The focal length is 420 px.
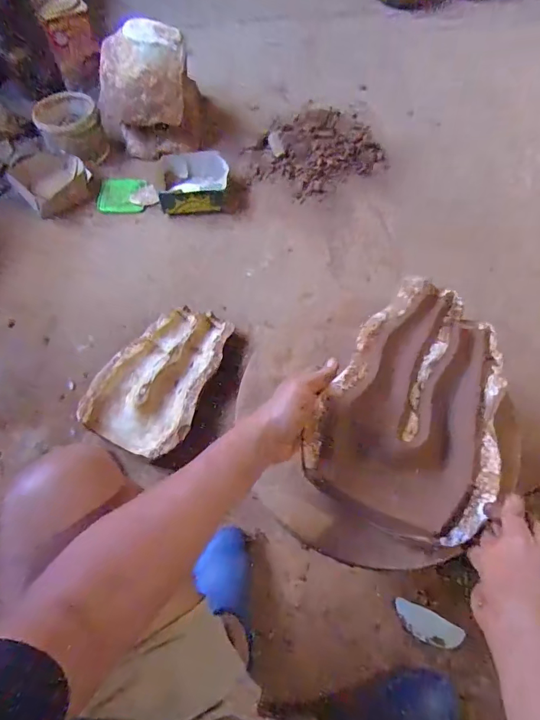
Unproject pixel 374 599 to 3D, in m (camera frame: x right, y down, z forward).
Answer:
(0.185, 0.421, 0.746)

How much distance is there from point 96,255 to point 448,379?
91.5 cm

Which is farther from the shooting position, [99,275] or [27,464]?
[99,275]

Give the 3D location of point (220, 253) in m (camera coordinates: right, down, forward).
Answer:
(-0.131, -0.279, 1.112)

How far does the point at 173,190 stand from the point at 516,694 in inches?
46.86

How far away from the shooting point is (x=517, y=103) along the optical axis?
4.534ft

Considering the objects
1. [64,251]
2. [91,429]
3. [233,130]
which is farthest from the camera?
[233,130]

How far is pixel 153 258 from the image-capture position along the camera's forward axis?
1101 mm

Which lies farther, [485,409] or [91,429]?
[91,429]

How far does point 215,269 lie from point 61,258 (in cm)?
38.5

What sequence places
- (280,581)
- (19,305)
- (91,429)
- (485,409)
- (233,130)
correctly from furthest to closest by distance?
1. (233,130)
2. (19,305)
3. (91,429)
4. (280,581)
5. (485,409)

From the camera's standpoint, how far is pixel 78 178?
3.887 ft

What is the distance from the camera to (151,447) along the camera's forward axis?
32.54 inches

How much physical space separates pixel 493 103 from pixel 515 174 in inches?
13.30

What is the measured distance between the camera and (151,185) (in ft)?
3.915

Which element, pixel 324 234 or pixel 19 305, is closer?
pixel 19 305

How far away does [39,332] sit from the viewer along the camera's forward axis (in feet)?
3.132

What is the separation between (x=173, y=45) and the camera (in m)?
1.152

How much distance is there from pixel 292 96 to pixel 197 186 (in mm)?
513

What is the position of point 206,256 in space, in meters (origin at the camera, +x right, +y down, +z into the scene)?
(-0.166, -0.270, 1.107)

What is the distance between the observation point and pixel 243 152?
4.198ft

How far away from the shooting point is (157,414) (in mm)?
861

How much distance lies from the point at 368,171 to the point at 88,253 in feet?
2.635
